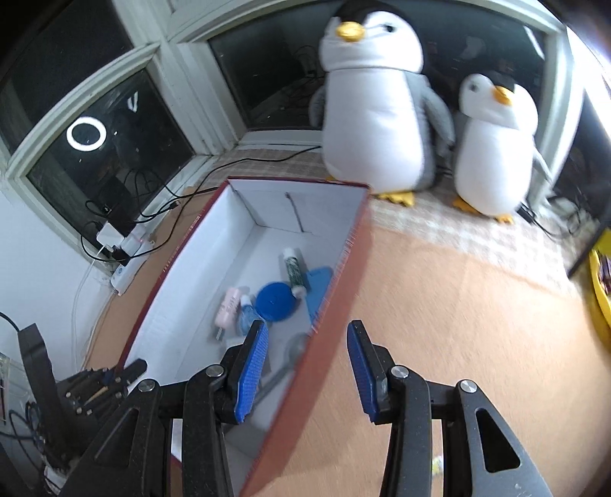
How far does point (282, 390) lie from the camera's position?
0.232 m

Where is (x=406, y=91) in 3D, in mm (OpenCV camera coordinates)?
(118, -204, 204)

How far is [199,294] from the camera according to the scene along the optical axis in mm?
293

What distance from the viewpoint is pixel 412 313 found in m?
0.243

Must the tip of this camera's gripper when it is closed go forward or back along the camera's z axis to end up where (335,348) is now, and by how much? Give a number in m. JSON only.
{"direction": "forward", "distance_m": 0.106}

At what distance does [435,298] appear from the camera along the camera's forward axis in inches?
9.59

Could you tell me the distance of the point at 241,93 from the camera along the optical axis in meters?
0.461

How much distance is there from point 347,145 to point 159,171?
46.8 cm

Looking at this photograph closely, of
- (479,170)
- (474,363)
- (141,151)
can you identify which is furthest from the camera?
(141,151)

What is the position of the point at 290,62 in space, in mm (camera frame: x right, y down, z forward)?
(-55, -695, 584)

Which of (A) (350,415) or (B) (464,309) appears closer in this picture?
(A) (350,415)

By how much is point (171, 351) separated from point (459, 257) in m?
0.393

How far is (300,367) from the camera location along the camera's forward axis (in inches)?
5.80

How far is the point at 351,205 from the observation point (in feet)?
0.816

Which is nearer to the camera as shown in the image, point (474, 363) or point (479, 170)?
point (474, 363)

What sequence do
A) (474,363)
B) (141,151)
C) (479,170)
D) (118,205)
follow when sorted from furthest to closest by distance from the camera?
(141,151) > (118,205) > (479,170) > (474,363)

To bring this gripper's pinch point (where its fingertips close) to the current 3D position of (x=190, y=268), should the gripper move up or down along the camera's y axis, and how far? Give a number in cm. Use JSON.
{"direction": "up", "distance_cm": 3.2}

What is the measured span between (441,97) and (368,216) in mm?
228

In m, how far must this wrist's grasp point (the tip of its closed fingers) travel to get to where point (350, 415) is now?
0.146

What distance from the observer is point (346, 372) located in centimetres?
22.9

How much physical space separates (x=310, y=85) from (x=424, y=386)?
95.2 cm

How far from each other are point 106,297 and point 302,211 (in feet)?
1.523

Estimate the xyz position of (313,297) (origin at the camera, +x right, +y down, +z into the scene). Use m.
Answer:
(0.009, 0.038, 0.278)

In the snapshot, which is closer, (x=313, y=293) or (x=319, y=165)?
(x=313, y=293)

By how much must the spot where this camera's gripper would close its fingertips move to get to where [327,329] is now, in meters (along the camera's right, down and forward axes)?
(0.016, 0.015, 0.055)

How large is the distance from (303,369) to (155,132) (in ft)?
1.964

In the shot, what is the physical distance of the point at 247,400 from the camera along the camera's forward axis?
72 mm
